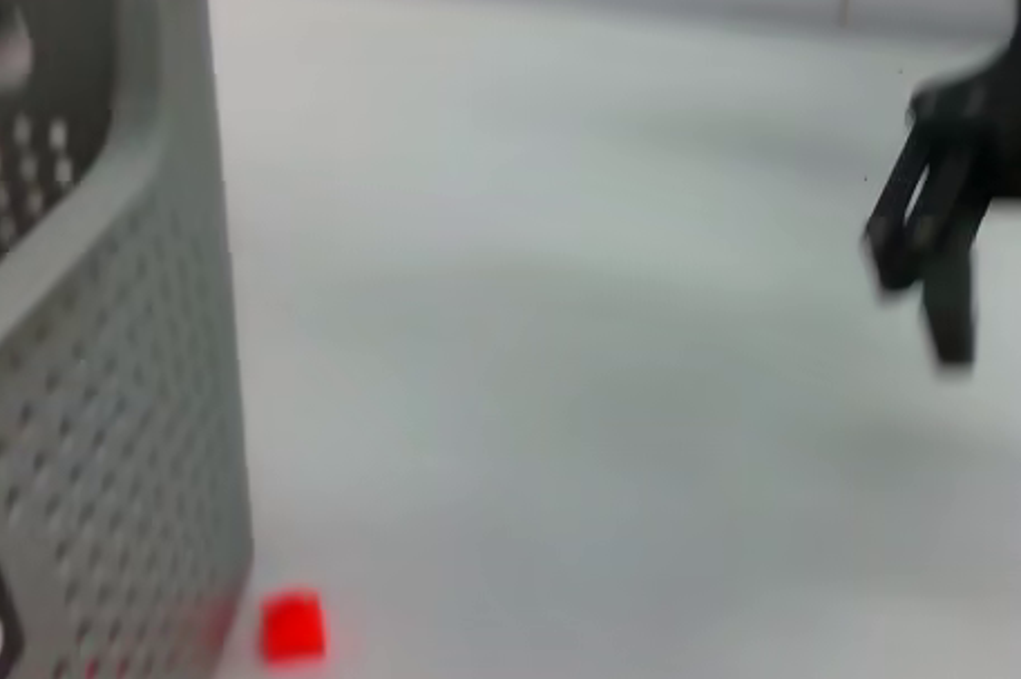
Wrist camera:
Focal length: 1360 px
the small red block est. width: 1.7 cm
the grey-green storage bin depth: 25.1 cm
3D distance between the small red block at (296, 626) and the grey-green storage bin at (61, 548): 11.9 cm
